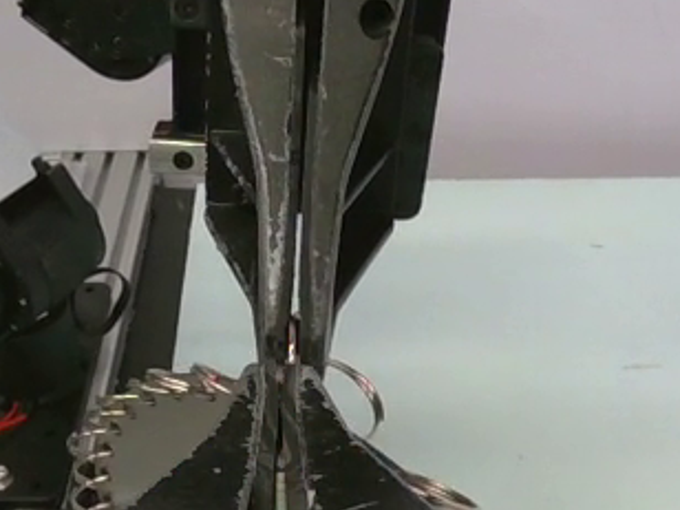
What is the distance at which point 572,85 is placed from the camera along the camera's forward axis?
783 millimetres

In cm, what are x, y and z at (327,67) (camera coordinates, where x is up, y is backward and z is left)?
(4.2, -19.7, 0.3)

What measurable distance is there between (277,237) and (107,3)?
0.18 meters

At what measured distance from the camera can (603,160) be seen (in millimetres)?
829

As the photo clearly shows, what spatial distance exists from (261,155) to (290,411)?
88 mm

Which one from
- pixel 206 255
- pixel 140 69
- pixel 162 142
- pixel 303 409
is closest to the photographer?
pixel 303 409

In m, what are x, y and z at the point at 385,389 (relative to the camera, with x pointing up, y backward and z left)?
(-0.087, -0.560, -0.029)

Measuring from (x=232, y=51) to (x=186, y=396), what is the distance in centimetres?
8.3

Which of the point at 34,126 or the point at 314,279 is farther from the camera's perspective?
the point at 34,126

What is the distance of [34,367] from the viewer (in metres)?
0.50

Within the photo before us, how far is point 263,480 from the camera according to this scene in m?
0.09

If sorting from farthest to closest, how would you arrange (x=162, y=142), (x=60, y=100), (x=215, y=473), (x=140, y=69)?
1. (x=60, y=100)
2. (x=140, y=69)
3. (x=162, y=142)
4. (x=215, y=473)

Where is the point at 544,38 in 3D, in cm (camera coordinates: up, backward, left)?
(18.5, -75.7, -17.4)

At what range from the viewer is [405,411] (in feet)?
1.79

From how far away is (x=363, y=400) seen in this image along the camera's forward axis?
0.55 m

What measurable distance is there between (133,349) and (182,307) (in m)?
0.05

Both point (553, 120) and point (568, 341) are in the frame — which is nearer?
point (568, 341)

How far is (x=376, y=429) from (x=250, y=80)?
363 millimetres

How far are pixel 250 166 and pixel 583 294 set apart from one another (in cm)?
47.3

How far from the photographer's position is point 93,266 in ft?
1.62

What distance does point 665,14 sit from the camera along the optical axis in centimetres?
75.1

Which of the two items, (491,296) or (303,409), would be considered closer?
(303,409)

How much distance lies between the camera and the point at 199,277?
0.66m
